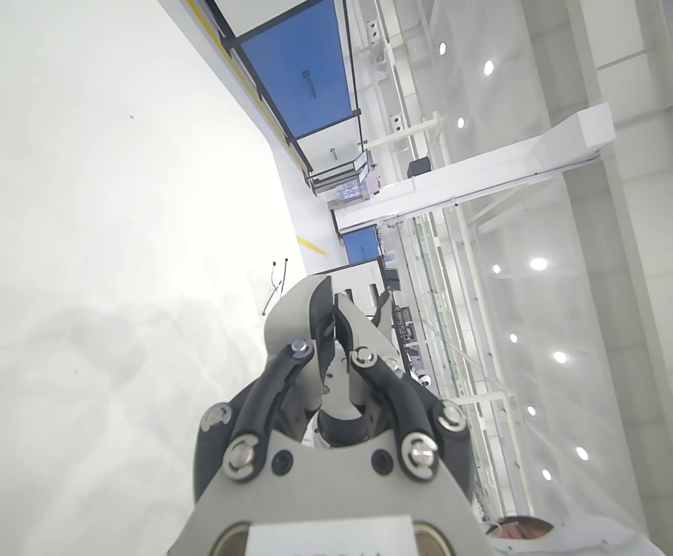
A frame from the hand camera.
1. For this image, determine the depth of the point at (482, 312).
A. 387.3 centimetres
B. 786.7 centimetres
A
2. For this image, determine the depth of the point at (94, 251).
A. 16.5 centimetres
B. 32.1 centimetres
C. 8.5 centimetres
A
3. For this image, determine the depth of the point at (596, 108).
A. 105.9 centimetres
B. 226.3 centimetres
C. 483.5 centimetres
B
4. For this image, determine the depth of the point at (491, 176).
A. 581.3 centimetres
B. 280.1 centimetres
B
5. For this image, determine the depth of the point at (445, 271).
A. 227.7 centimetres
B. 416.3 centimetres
B
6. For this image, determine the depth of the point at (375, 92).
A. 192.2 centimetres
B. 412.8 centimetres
B
